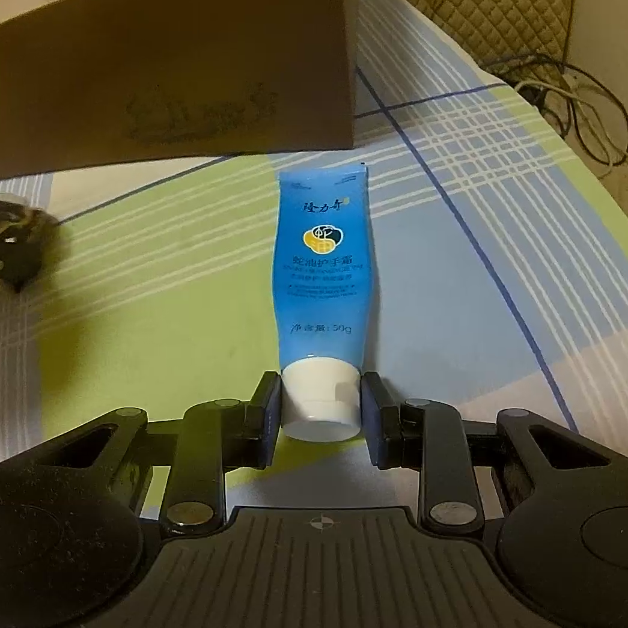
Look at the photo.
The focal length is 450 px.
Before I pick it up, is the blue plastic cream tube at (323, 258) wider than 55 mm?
No
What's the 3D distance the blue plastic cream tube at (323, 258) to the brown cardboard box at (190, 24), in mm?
124
